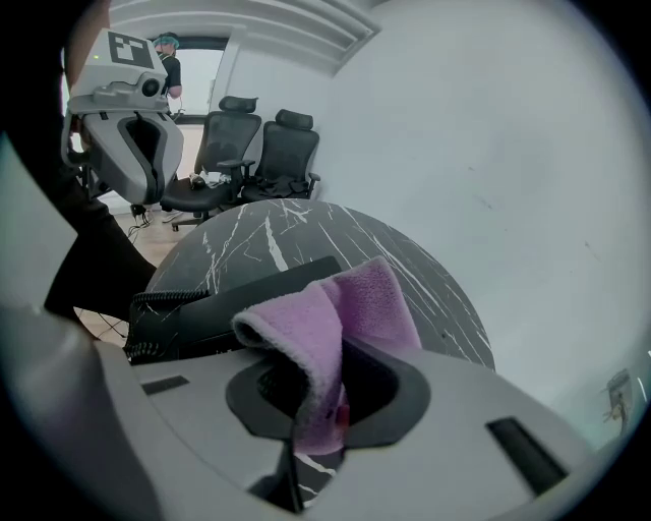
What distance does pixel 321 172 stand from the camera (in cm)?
124.8

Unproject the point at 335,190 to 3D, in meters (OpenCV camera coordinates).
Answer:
(0.041, -0.526, 1.107)

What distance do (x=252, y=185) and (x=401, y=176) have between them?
3.436ft

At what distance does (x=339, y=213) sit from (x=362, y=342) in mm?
485

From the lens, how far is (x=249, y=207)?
373mm

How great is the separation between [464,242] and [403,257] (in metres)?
0.273

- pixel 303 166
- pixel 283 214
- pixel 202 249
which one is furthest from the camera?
pixel 303 166

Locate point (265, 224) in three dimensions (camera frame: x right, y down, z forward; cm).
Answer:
(-15.0, -8.4, 34.1)

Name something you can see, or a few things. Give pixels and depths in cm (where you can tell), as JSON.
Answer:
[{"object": "fluffy lilac cloth", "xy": [351, 300]}, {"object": "black desk phone", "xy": [229, 300], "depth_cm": 13.7}]

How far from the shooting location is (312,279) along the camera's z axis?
151 mm

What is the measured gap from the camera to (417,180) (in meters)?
0.587

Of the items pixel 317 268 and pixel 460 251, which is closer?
pixel 317 268

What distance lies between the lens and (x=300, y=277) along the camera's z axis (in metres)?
0.153

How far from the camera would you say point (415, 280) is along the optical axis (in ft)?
1.264

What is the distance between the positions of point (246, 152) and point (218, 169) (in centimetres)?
31.7

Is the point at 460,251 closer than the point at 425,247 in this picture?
Yes

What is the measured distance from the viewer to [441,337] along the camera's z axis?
26.6 centimetres

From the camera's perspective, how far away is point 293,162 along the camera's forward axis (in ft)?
4.100
